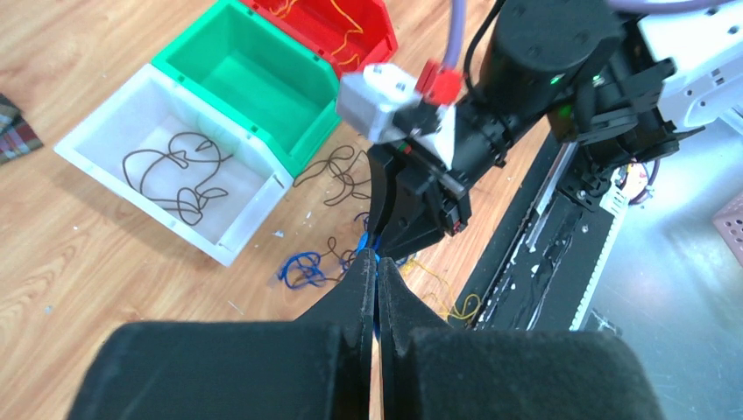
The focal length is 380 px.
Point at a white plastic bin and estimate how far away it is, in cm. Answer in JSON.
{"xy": [153, 111], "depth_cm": 41.3}
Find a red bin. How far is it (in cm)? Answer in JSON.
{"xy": [342, 28], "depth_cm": 51.5}
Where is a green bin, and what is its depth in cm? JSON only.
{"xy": [254, 73], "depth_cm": 48.4}
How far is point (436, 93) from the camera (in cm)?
19.9
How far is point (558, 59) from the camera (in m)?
0.209
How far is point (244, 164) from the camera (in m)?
0.449
